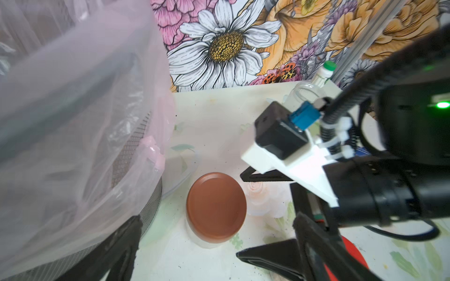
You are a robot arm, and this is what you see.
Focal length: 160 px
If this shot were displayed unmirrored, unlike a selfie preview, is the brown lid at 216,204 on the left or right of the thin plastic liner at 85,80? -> right
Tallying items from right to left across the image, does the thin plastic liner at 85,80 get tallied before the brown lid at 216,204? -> no
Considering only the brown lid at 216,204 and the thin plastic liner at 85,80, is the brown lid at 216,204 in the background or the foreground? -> the background
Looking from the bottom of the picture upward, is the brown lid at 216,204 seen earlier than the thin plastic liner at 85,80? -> yes
